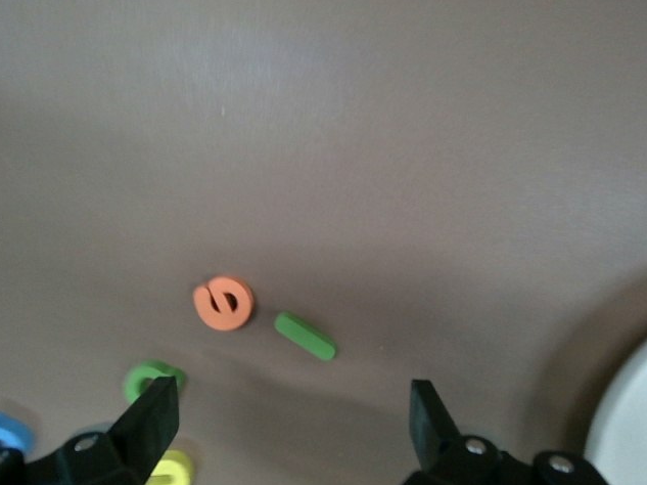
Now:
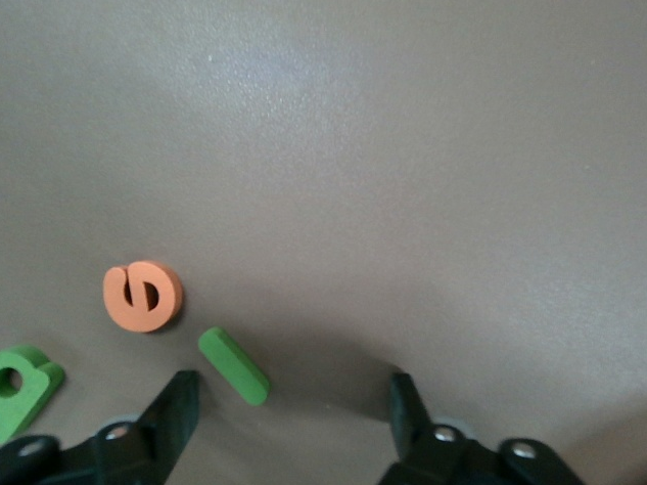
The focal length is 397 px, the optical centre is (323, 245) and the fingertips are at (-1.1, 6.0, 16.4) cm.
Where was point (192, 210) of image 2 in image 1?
[242, 230]
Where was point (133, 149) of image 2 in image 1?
[185, 197]
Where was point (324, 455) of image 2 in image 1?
[387, 384]
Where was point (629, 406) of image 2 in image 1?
[610, 290]
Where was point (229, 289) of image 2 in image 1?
[286, 281]
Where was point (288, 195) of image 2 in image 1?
[310, 198]
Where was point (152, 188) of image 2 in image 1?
[208, 222]
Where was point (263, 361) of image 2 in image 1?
[326, 327]
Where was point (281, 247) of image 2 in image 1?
[316, 239]
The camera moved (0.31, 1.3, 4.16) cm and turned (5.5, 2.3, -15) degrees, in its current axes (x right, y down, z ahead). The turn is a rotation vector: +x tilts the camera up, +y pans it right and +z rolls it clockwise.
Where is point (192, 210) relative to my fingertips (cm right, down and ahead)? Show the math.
Match in image 1: (242, 230)
Lens distortion: small
Without the rotation = (242, 230) rotated by (-5.5, -2.3, 15) degrees = (227, 245)
Disparity in x = 227 − 192 = 35 px
Pixels from centre = 227 − 323 = -96 px
Depth = (focal length × move right − pixels from centre × move ahead) / disparity = (397 × 0.31 − (-96) × 4.16) / 35 = (123.07 − (-399.36)) / 35 = 522.43 / 35 = 14.9 cm
Right of the camera = (x − centre x) × depth / focal length = (192 − 323) × 14.9 / 397 = -4.9 cm
Down from the camera = (y − centre y) × depth / focal length = (210 − 245) × 14.9 / 397 = -1.3 cm
Offset = (right, down, depth) − fingertips = (-4.9, -1.3, 14.9) − (-1.1, 6.0, 16.4) = (-3.8, -7.3, -1.5) cm
Would the fingertips close on that exact spot? no
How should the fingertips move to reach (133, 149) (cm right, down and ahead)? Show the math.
Match in image 1: (185, 197)
Lens distortion: small
Without the rotation = (185, 197) rotated by (-5.5, -2.3, 15) degrees = (181, 198)
Disparity in y = 198 − 149 = 49 px
Pixels from centre = 198 − 245 = -47 px
Depth = (focal length × move down − pixels from centre × move ahead) / disparity = (397 × 1.3 − (-47) × 4.16) / 49 = (516.1 − (-195.52)) / 49 = 711.62 / 49 = 14.5 cm
Right of the camera = (x − centre x) × depth / focal length = (133 − 323) × 14.5 / 397 = -6.9 cm
Down from the camera = (y − centre y) × depth / focal length = (149 − 245) × 14.5 / 397 = -3.5 cm
Offset = (right, down, depth) − fingertips = (-6.9, -3.5, 14.5) − (-1.1, 6.0, 16.4) = (-5.8, -9.5, -1.9) cm
Would the fingertips close on that exact spot? no
